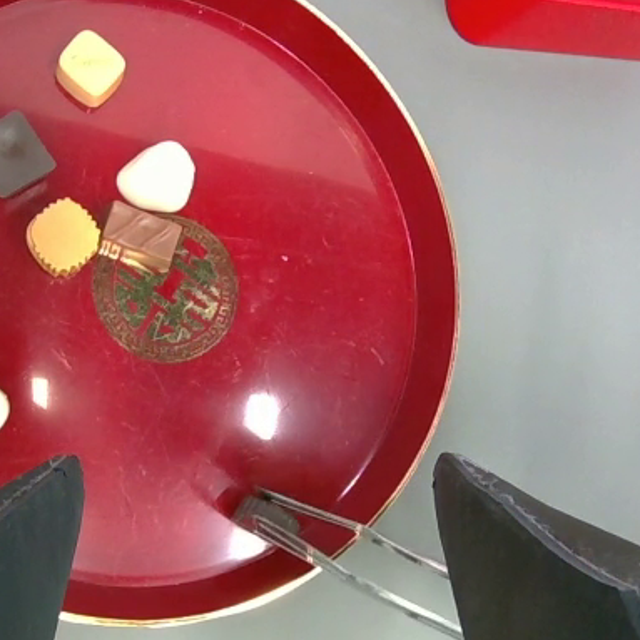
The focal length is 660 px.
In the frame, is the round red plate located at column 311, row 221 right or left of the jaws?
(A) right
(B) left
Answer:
(A) right
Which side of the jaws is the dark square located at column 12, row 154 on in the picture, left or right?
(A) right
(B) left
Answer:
(B) left
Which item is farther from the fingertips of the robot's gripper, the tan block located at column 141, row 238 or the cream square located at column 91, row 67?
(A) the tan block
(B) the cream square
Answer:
(B) the cream square
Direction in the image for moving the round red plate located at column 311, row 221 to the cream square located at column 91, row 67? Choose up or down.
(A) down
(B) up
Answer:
(B) up
